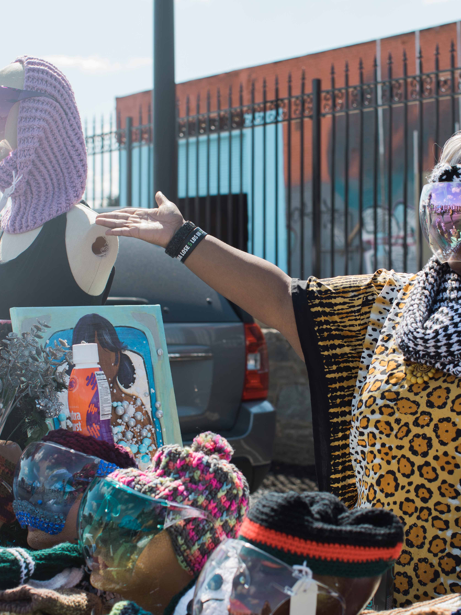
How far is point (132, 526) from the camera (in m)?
1.121
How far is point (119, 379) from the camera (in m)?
1.725
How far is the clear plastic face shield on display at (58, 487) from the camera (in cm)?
130.0
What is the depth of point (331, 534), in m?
0.981
